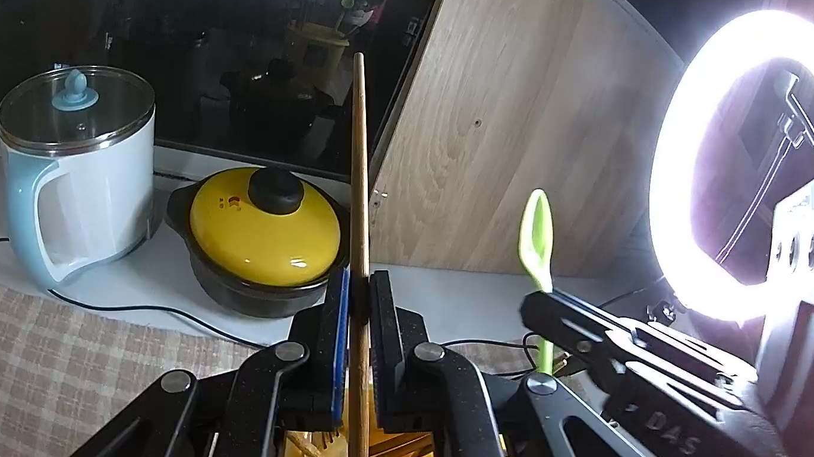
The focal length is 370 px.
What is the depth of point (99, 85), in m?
0.285
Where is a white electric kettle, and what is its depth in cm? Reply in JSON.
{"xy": [75, 129], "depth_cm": 22.8}
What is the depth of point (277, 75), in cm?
42.7
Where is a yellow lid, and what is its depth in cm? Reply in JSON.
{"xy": [280, 237], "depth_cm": 29.9}
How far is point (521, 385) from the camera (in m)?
0.063
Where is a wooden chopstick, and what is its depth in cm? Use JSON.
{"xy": [359, 387], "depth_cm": 10.8}
